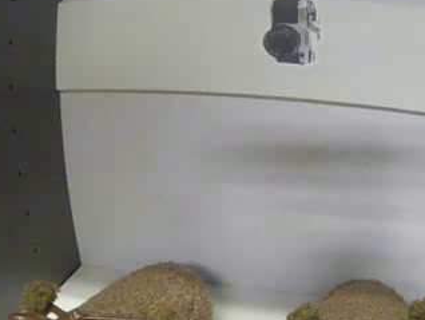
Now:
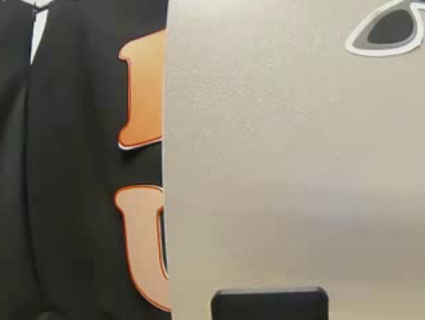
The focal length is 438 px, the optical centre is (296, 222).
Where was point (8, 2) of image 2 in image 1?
out of view
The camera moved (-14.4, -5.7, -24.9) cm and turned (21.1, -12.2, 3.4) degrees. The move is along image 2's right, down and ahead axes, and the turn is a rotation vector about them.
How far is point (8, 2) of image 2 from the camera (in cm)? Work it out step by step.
Same point in image 1: out of view, so can't triangulate
Estimated depth ≈ 85.7 cm
